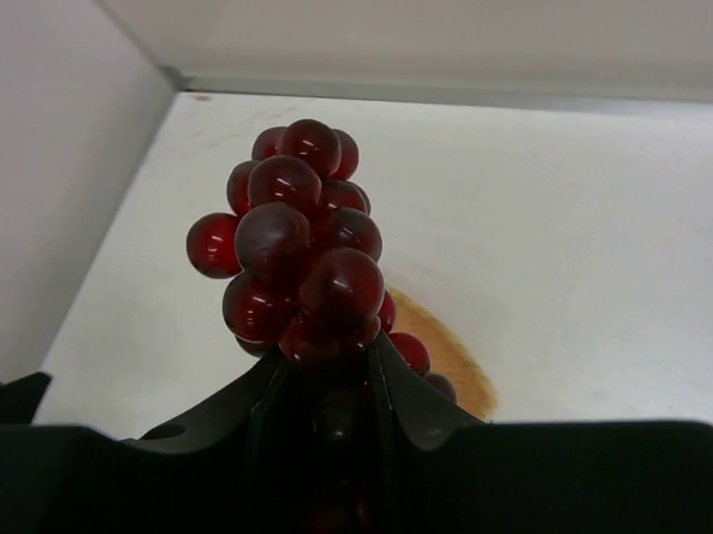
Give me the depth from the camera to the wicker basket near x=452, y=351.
0.390m.

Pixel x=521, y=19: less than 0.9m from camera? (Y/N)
Y.

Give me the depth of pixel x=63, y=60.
0.631m.

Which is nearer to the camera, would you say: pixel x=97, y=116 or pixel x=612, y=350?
Pixel x=612, y=350.

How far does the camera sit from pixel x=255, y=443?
0.076m.

